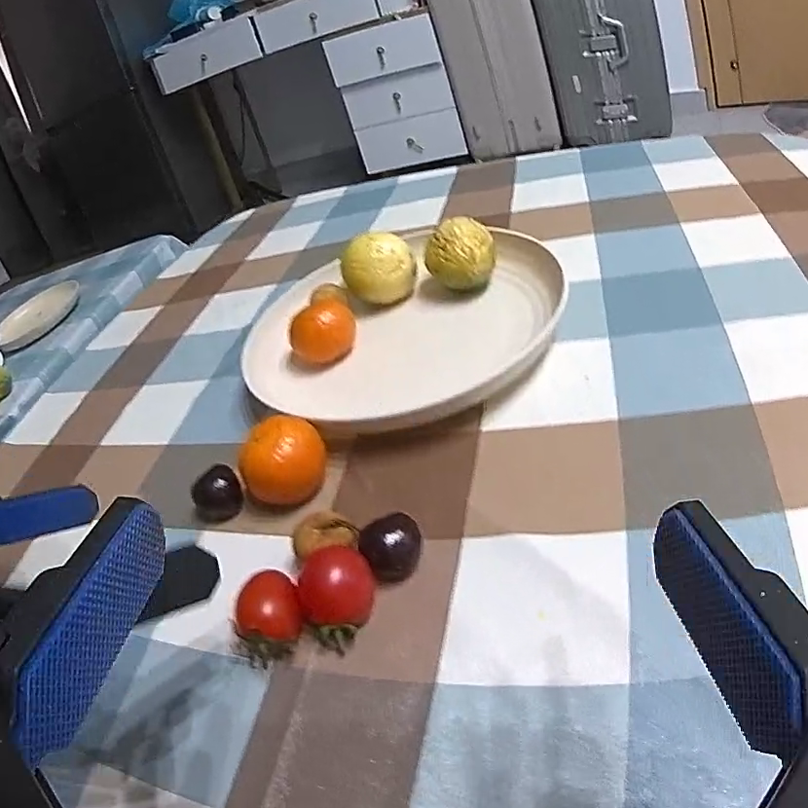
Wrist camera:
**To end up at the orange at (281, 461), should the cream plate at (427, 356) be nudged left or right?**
left

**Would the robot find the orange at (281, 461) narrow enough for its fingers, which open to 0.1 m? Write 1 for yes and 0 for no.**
1

